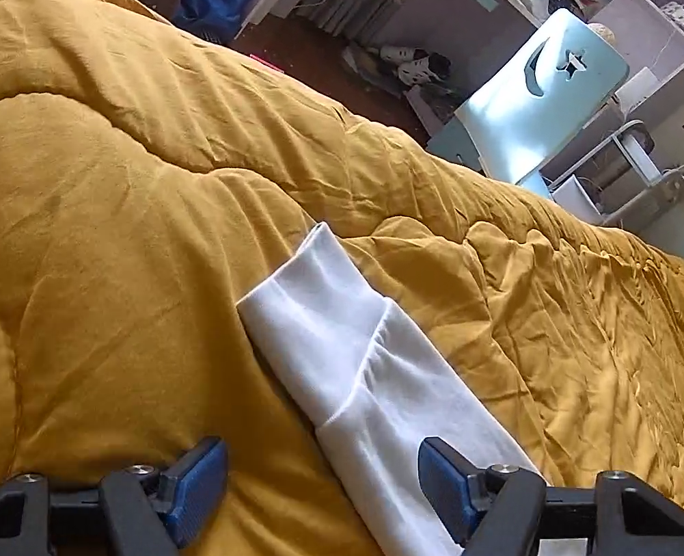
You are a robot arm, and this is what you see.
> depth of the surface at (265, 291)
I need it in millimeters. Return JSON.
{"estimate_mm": 176}
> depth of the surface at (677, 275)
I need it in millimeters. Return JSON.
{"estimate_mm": 1224}
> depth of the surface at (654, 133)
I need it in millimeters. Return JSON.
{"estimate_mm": 1706}
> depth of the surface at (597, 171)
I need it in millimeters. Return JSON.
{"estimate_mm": 1539}
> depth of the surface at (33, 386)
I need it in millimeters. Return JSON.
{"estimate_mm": 103}
